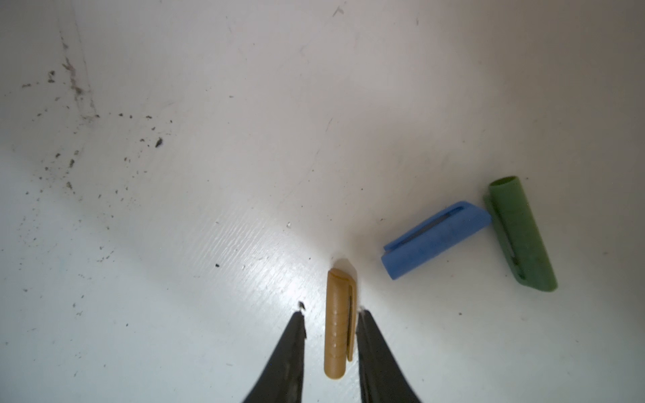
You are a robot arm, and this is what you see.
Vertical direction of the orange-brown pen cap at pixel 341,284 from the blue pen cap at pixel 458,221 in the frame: down
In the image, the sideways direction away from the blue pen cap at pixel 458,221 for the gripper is left.
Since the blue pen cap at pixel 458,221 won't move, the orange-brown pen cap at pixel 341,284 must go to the right in the image to meet it.
